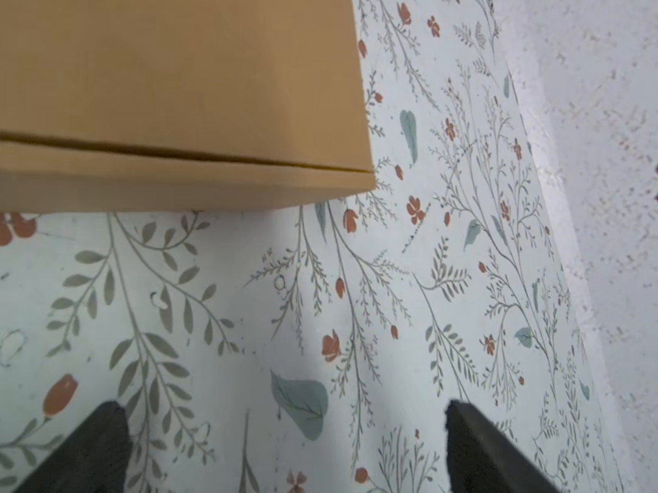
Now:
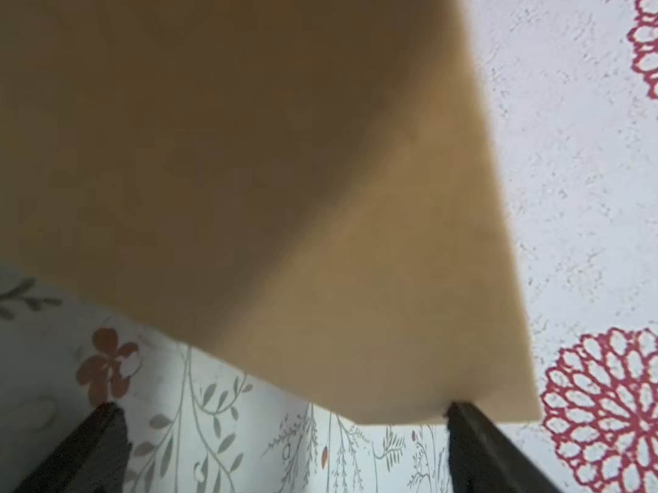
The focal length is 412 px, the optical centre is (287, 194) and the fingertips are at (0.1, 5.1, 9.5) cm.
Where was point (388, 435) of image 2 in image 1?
[438, 266]
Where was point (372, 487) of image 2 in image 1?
[425, 316]
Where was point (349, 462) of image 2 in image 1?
[383, 290]
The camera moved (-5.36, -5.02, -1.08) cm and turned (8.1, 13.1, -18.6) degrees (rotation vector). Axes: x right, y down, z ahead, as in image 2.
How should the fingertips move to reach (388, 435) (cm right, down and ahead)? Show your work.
Same point in image 1: (438, 266)
Lens distortion: small
Corrected for the turn = (438, 266) rotated by (-8.1, -13.1, 18.6) degrees = (304, 352)
Disparity in x = 304 − 388 = -84 px
Pixels from centre = 304 − 287 = 17 px
Depth = (focal length × move right − pixels from centre × move ahead) / disparity = (412 × (-5.36) − 17 × (-1.08)) / (-84) = (-2208.32 − (-18.36)) / (-84) = -2189.96 / (-84) = 26.1 cm
Right of the camera ≈ 6.4 cm
Down from the camera ≈ 14.2 cm
Offset = (right, down, depth) − fingertips = (6.4, 14.2, 26.1) − (0.1, 5.1, 9.5) = (6.3, 9.1, 16.6) cm
Between the fingers? no
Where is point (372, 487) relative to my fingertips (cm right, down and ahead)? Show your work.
Same point in image 1: (425, 316)
Lens distortion: small
Corrected for the turn = (425, 316) rotated by (-8.1, -13.1, 18.6) degrees = (277, 400)
Disparity in x = 277 − 372 = -95 px
Pixels from centre = 277 − 287 = -10 px
Depth = (focal length × move right − pixels from centre × move ahead) / disparity = (412 × (-5.36) − (-10) × (-1.08)) / (-95) = (-2208.32 − 10.8) / (-95) = -2219.12 / (-95) = 23.4 cm
Right of the camera ≈ 4.8 cm
Down from the camera ≈ 15.5 cm
Offset = (right, down, depth) − fingertips = (4.8, 15.5, 23.4) − (0.1, 5.1, 9.5) = (4.7, 10.4, 13.9) cm
Between the fingers? no
